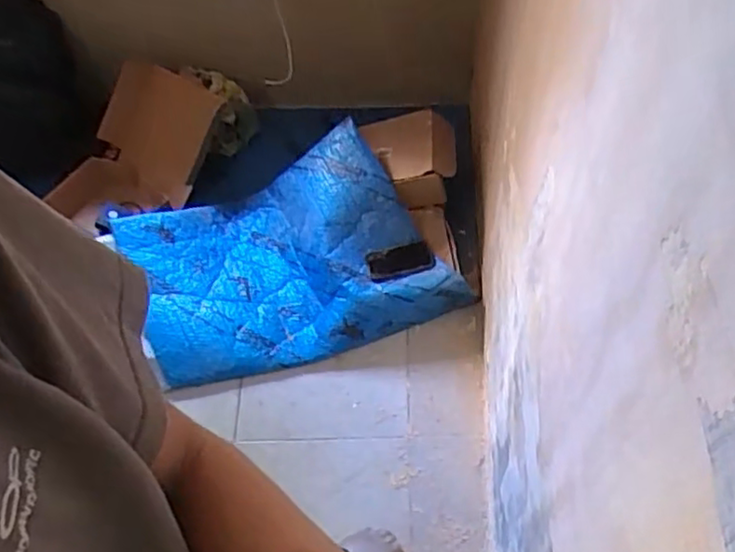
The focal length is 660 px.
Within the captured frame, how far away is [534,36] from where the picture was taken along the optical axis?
1.31m

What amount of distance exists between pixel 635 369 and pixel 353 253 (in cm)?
115.4

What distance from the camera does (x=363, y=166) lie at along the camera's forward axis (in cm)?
169.3

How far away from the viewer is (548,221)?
34.62 inches

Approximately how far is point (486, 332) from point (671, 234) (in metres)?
1.08

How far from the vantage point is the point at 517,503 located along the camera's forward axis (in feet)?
3.58

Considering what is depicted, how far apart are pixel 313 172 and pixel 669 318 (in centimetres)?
137.4

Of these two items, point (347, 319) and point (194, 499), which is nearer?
point (194, 499)

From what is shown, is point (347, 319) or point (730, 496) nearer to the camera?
point (730, 496)

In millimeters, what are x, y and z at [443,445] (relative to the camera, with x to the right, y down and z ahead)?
(175, 384, 1466)

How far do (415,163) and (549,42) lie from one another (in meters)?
0.48

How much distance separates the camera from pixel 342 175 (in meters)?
1.71

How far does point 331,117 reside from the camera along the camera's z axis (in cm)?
207.5

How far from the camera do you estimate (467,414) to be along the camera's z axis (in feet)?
4.90

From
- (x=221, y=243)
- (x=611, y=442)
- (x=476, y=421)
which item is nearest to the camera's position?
(x=611, y=442)

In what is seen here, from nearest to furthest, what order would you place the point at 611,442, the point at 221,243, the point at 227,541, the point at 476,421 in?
the point at 227,541
the point at 611,442
the point at 476,421
the point at 221,243

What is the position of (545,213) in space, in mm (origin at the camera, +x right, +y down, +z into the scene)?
(245, -84, 897)

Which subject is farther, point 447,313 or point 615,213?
point 447,313

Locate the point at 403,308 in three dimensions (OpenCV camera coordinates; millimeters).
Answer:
(91, 80, 1590)

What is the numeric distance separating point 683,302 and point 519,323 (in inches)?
27.27

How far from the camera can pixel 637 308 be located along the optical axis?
0.52m

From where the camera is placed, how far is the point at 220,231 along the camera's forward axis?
180.9 centimetres

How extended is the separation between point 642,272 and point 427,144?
1266 mm
